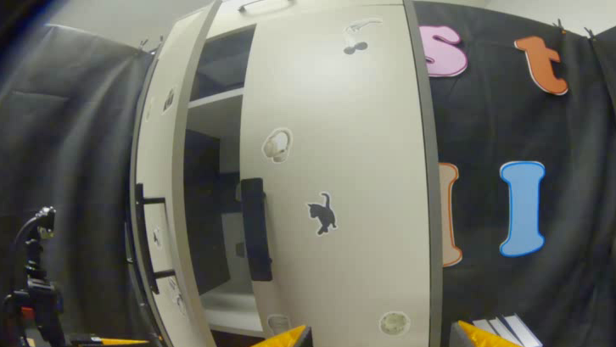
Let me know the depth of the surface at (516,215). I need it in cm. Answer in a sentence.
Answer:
Measured from the camera, the surface at (516,215) is 55.5 cm away.
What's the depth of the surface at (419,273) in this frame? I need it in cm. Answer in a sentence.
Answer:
From the lens, the surface at (419,273) is about 30.5 cm away.
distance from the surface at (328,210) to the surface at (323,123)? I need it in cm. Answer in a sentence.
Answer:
The distance of the surface at (328,210) from the surface at (323,123) is about 13.2 cm.
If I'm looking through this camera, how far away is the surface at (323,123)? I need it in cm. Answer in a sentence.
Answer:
Looking through the camera, the surface at (323,123) is about 36.2 cm away.
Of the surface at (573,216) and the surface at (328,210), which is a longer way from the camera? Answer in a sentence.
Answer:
In this photo, of the surface at (573,216) and the surface at (328,210), the more distant one is the surface at (573,216).
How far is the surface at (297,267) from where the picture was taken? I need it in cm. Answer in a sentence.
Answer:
The image puts the surface at (297,267) at a depth of 34.8 cm.
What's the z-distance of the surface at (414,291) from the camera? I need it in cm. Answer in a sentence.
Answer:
As far as I can tell, the surface at (414,291) is 30.3 cm from the camera.
